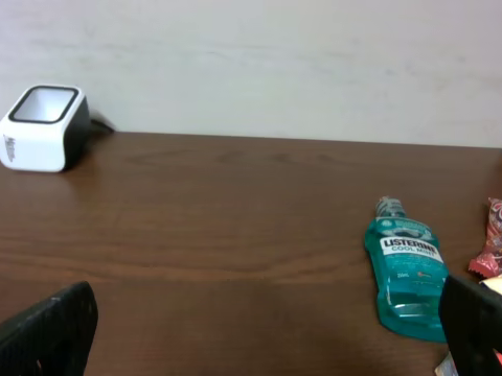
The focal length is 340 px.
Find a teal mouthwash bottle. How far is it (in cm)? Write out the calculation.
Location: (401, 240)
Edges: (375, 276), (444, 263)
Apparent span = sqrt((444 - 375)^2 + (276 - 263)^2) = 70 px
Actual span ≈ 6.7 cm
Distance from the camera = focal length * actual span / apparent span = 340 * 6.7 / 70 = 32.5 cm
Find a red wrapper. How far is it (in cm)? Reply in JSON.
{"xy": [500, 257], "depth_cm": 34.3}
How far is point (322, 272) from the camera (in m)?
0.342
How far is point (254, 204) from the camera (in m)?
0.437
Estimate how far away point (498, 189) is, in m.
0.525
